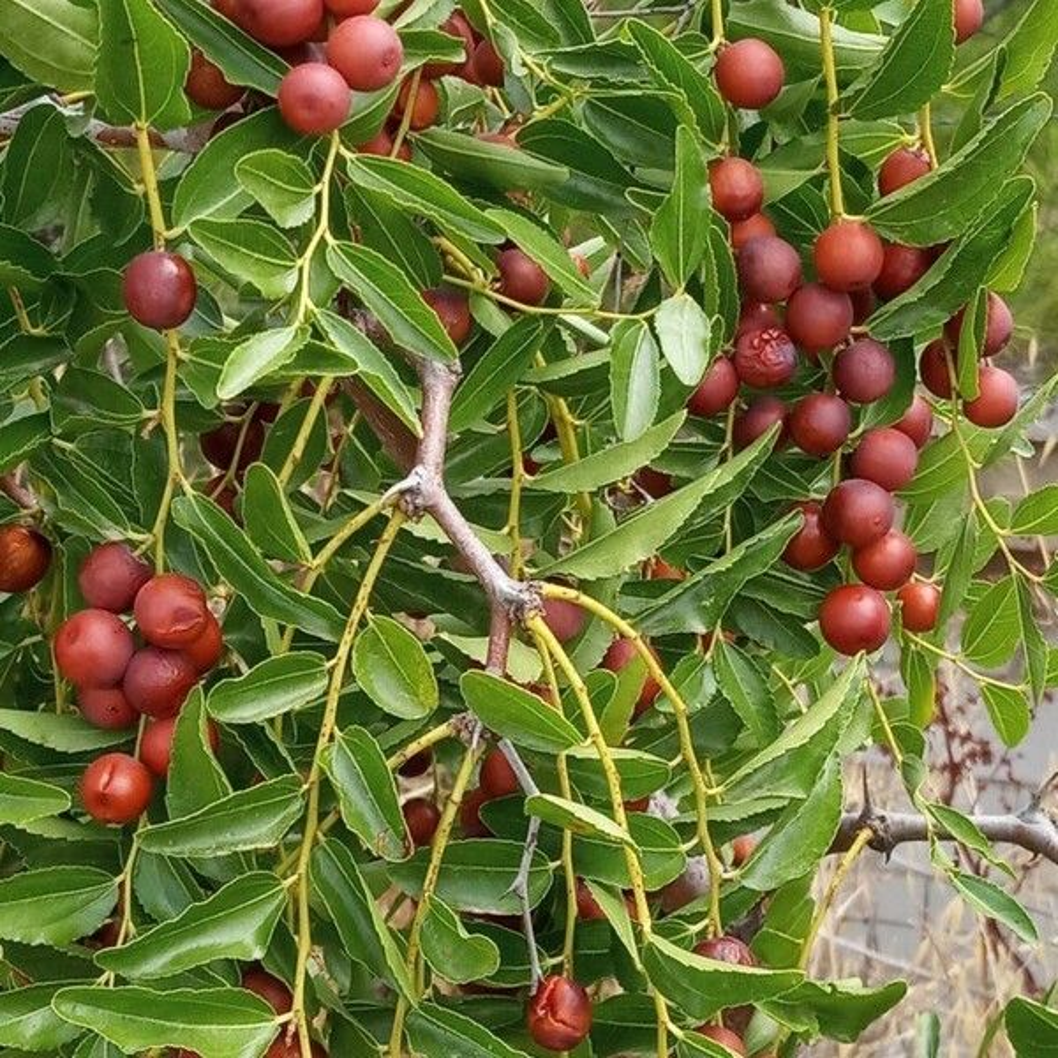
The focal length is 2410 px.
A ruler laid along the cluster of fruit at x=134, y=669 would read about 6.9 cm.
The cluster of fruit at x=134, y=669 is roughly 3.9 cm across.
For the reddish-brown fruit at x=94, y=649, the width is 2.0 cm.
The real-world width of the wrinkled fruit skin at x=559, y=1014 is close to 1.6 cm.
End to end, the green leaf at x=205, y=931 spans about 4.8 cm.
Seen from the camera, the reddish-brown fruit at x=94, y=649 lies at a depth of 63.8 cm.
